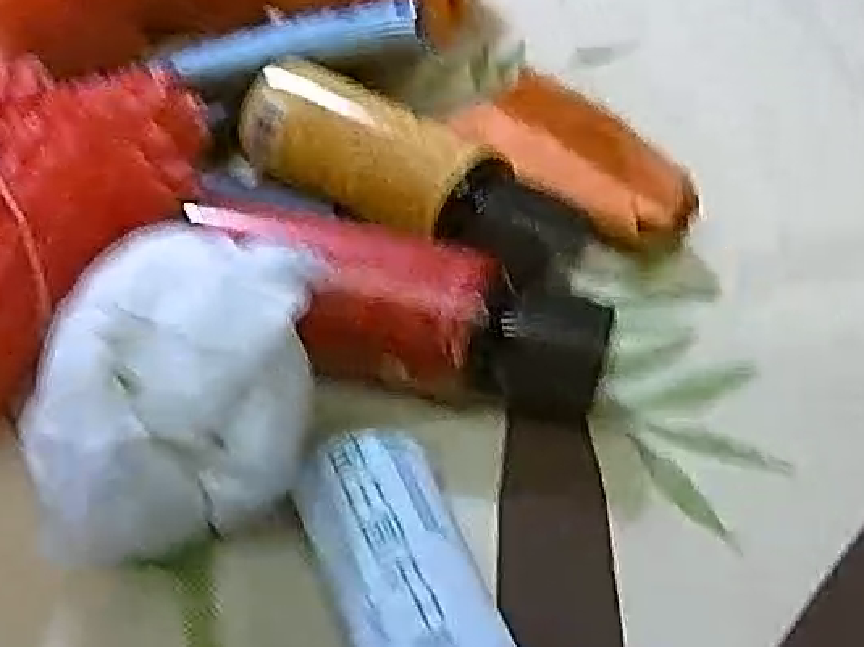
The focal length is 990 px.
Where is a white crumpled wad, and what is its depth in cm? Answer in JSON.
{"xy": [171, 396], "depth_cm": 12.2}
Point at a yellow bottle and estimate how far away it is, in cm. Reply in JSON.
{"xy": [365, 146], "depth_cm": 17.4}
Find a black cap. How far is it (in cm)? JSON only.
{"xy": [553, 357], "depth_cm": 14.7}
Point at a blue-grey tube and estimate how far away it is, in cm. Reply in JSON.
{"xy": [301, 41], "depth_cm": 19.4}
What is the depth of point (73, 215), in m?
0.142
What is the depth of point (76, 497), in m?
0.121
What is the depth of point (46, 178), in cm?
13.9
